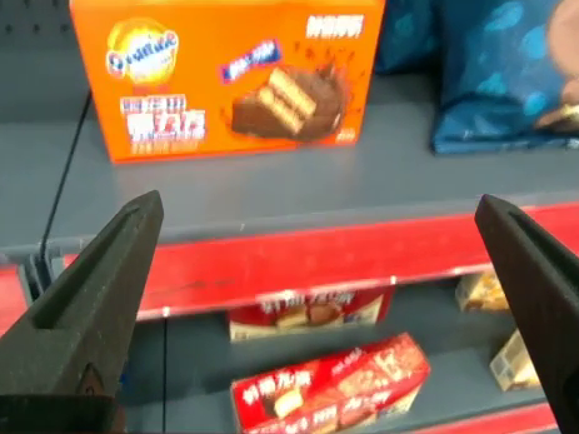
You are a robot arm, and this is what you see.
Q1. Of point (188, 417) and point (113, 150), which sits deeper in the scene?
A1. point (188, 417)

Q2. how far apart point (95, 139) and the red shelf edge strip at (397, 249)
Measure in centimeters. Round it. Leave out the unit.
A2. 22

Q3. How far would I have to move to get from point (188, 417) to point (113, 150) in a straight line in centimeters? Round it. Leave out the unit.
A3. 42

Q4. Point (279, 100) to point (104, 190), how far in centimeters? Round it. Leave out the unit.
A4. 13

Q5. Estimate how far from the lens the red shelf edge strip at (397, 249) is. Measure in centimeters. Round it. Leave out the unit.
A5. 26

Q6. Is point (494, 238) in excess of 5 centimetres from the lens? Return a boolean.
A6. true

